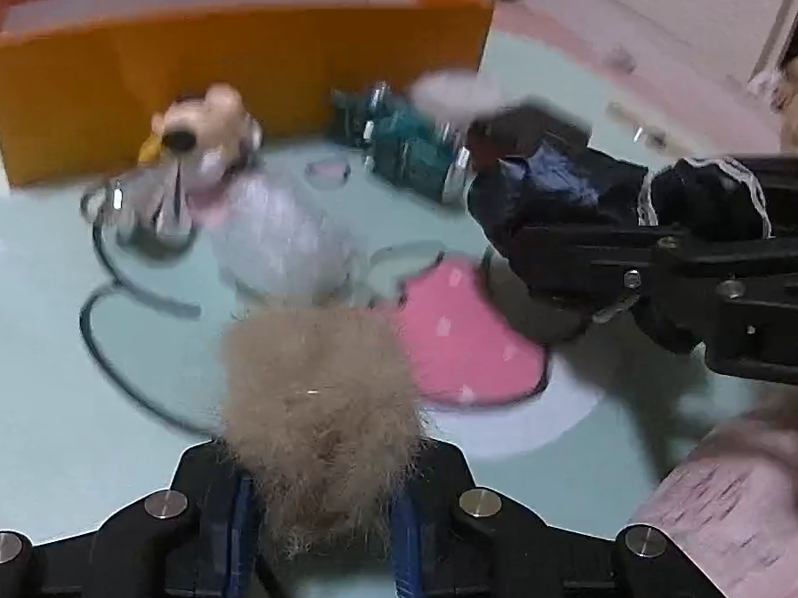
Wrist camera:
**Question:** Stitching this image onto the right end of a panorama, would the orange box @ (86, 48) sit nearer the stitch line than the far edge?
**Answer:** yes

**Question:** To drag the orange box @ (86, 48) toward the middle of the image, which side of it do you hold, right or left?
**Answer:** right

